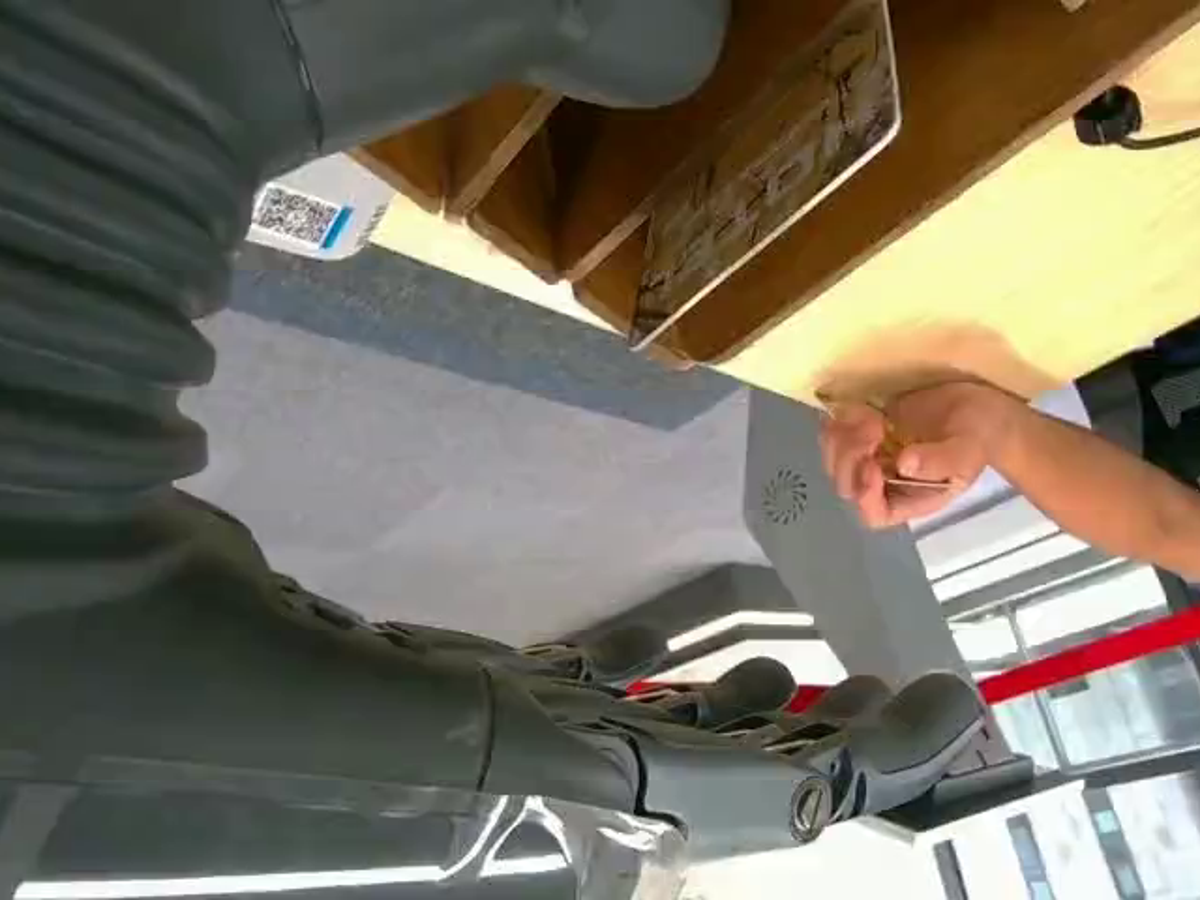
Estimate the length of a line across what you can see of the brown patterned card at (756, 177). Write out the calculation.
Actual size ≈ 5.4 cm
Endpoints: (637, 289), (893, 49)
Size in the image = √((893 - 637)² + (289 - 49)²) = 351 px
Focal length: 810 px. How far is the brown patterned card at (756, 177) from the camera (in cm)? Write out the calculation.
Distance = focal length · actual size / size in the image = 810 · 5.4 / 351 = 12.5 cm
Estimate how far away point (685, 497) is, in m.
2.694
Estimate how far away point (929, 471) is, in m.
0.488
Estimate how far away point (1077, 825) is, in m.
3.515
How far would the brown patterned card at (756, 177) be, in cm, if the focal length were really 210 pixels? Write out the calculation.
Distance = focal length · actual size / size in the image = 210 · 5.4 / 351 = 3.2 cm
